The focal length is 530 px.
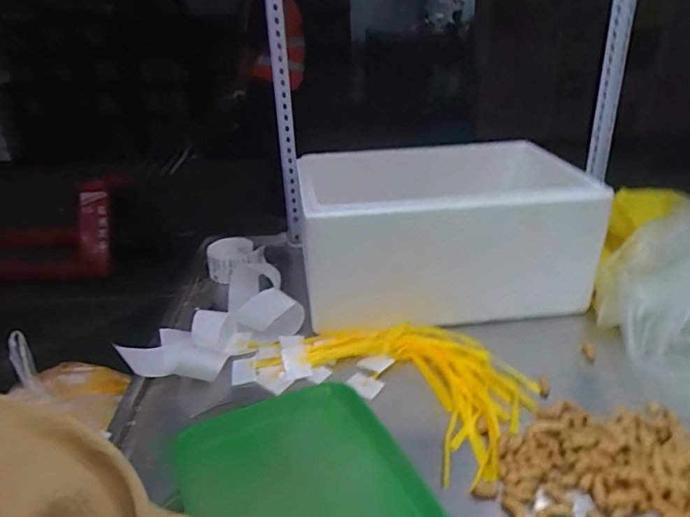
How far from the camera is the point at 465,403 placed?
0.796m

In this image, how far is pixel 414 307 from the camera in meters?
1.092

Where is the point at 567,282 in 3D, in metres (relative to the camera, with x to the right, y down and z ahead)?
(0.432, 0.047, 1.037)

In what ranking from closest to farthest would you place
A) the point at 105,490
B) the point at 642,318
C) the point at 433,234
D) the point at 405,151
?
the point at 105,490
the point at 642,318
the point at 433,234
the point at 405,151

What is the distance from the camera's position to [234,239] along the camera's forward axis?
122.4cm

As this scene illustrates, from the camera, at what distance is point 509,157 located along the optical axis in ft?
4.091

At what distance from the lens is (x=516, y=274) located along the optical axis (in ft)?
3.405

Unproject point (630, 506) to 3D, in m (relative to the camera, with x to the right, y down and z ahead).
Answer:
(0.331, 0.287, 0.618)

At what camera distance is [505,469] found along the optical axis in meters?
0.673

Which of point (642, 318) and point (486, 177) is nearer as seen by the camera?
point (642, 318)

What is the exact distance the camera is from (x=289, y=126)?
123.5cm

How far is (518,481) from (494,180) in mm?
785

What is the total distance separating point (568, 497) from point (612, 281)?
431mm

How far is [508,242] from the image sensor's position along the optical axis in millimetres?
990

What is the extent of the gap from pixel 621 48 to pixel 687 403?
30.93 inches

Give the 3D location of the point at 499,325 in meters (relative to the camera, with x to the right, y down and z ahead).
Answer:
(0.286, 0.125, 0.989)

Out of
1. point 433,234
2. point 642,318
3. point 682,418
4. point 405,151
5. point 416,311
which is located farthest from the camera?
point 405,151

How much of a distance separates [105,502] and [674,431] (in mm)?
734

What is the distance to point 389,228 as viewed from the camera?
93.5 centimetres

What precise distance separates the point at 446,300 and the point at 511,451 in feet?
1.386

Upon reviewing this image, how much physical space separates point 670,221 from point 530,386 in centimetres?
42.6

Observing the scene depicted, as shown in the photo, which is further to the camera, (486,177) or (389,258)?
(486,177)

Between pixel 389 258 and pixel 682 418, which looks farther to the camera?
pixel 389 258
